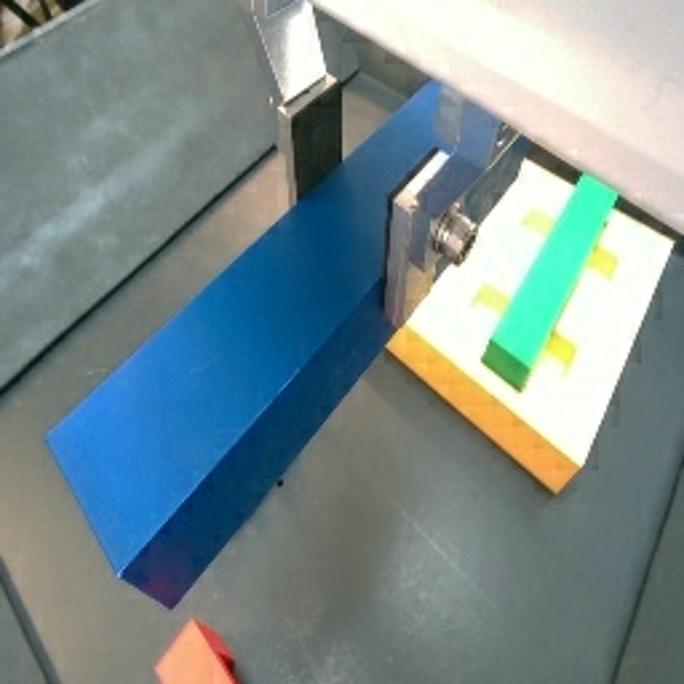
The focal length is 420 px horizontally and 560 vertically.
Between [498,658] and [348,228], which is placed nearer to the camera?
[348,228]

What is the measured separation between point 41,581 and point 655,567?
1.636 ft

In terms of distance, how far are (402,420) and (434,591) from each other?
11.6cm

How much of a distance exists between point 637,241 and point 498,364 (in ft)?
0.65

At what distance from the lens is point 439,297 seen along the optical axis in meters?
0.40

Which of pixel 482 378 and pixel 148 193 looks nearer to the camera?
pixel 482 378

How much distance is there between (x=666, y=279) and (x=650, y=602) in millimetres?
280

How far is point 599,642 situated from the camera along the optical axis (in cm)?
31.4

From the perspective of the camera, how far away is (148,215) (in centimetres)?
49.6

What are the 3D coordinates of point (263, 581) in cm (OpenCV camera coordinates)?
(-5.9, 14.8, 34.2)

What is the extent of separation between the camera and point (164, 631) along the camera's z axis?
32.8 cm

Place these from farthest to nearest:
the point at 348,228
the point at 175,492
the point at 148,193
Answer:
the point at 148,193 → the point at 348,228 → the point at 175,492

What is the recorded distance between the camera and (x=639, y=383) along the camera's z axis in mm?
406

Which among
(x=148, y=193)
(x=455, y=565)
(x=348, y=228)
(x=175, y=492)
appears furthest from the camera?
(x=148, y=193)

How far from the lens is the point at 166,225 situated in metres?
0.51

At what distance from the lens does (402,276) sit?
0.392 ft

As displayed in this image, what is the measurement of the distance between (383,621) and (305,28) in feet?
1.03

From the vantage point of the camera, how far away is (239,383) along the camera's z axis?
0.364ft

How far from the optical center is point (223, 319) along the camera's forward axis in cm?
12.1

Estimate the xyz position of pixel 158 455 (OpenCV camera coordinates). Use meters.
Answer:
(-0.043, 0.021, 0.102)

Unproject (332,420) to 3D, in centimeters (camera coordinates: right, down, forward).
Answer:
(-0.2, 5.7, 40.1)

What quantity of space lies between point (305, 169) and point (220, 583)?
0.960 feet

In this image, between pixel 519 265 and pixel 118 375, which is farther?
pixel 519 265
